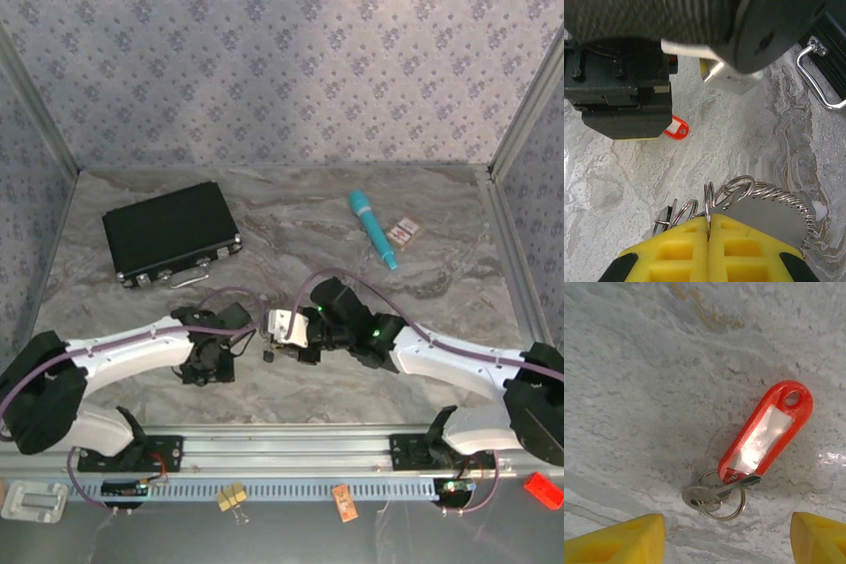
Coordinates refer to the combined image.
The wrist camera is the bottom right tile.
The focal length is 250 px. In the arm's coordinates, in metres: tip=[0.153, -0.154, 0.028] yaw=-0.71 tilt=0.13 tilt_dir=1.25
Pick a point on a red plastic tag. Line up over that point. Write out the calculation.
Red plastic tag: pixel (767, 433)
Going straight down, the gripper lands at: (728, 498)
Offset right in the picture ≈ 0.015 m
Offset up in the picture ≈ 0.031 m
Picture right, in the arm's axes = (cos(yaw), sin(yaw)) = (cos(-0.71), sin(-0.71)) = (0.758, -0.652)
Picture up, in the arm's axes = (-sin(yaw), cos(yaw)) = (0.652, 0.758)
Move = offset right × picture right + offset up × picture up = 0.015 × (0.758, -0.652) + 0.031 × (0.652, 0.758) = (0.032, 0.014) m
Goal = tip + move = (0.153, -0.154) + (0.032, 0.014) = (0.185, -0.140) m
Distance to move = √(0.032² + 0.014²) = 0.035 m
Lined up already (within 0.02 m)? 0.035 ≥ 0.02, so no
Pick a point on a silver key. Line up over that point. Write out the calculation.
Silver key: pixel (707, 495)
Going straight down, the gripper lands at: (728, 498)
Offset right in the picture ≈ -0.009 m
Offset up in the picture ≈ 0.001 m
Picture right, in the arm's axes = (cos(yaw), sin(yaw)) = (cos(-0.71), sin(-0.71)) = (0.758, -0.652)
Picture up, in the arm's axes = (-sin(yaw), cos(yaw)) = (0.652, 0.758)
Move = offset right × picture right + offset up × picture up = -0.009 × (0.758, -0.652) + 0.001 × (0.652, 0.758) = (-0.006, 0.007) m
Goal = tip + move = (0.153, -0.154) + (-0.006, 0.007) = (0.147, -0.147) m
Distance to move = √((-0.006)² + 0.007²) = 0.009 m
Lined up already (within 0.02 m)? 0.009 < 0.02, so yes
